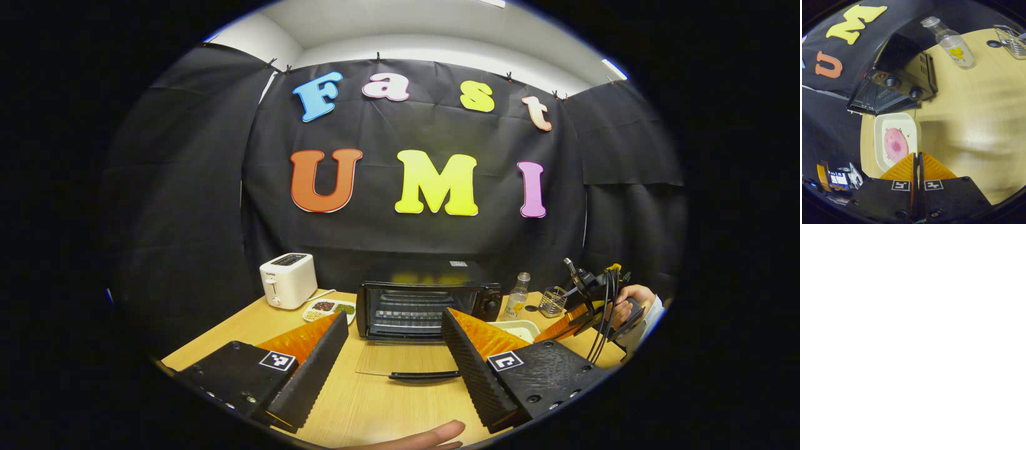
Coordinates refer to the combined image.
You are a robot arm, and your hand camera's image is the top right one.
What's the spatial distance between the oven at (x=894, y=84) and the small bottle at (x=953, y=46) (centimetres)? 16.7 cm
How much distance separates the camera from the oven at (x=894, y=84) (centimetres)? 20.4 cm
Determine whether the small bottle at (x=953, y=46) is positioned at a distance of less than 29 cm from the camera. Yep
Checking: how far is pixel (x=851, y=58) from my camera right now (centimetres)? 46.6 cm
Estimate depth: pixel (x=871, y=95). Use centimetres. 48.5 cm
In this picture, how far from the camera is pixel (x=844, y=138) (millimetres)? 958 mm
